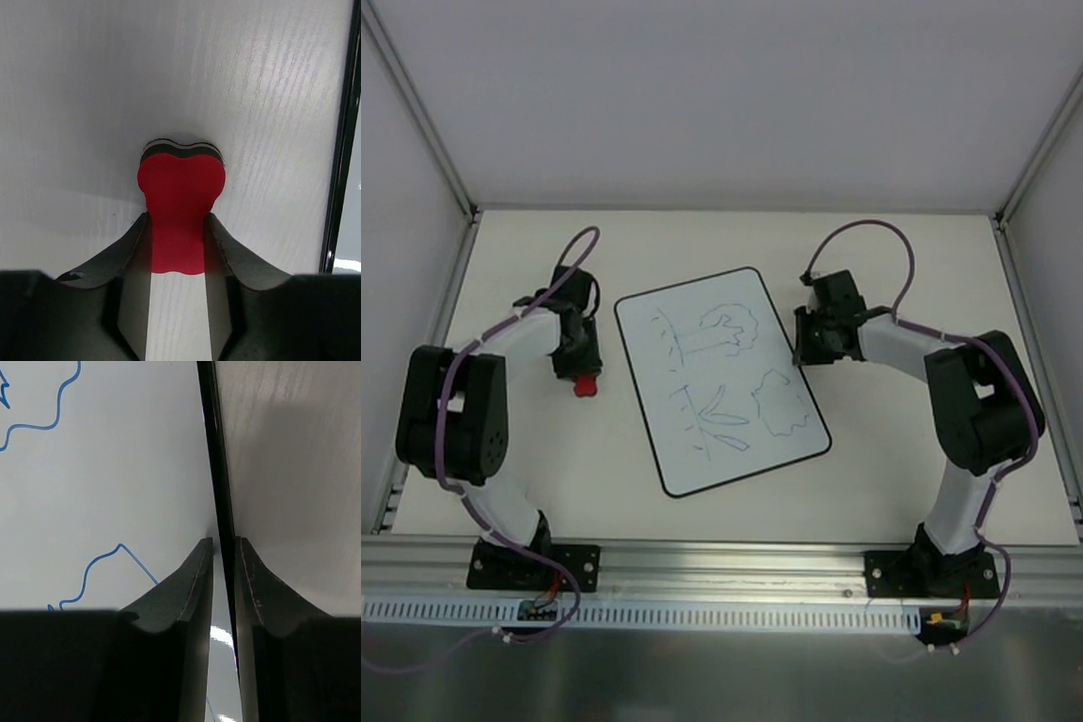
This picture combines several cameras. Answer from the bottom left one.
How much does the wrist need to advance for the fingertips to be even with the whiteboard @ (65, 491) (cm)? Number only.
3.3
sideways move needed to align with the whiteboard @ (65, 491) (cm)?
left 7.4
